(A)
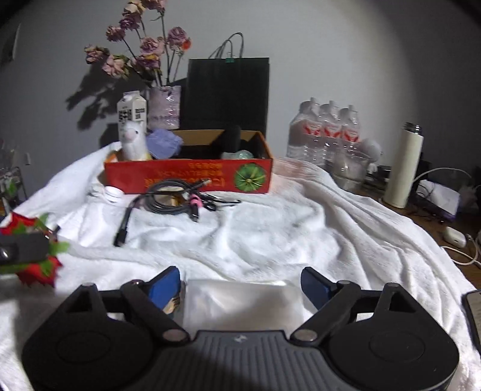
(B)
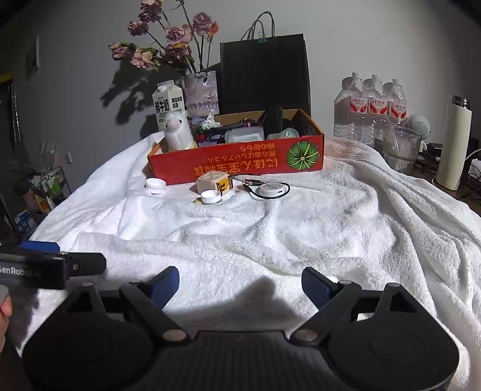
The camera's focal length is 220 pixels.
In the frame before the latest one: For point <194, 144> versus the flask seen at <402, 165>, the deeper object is point <194, 144>.
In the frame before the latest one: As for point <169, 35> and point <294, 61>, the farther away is point <294, 61>.
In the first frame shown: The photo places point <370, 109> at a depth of 575 millimeters.
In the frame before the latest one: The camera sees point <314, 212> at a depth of 339 millimeters.
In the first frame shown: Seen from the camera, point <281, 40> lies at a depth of 532 millimeters.
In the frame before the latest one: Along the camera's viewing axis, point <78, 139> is 835 millimeters out.
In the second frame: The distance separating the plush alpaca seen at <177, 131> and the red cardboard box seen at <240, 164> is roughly 131 millimeters.
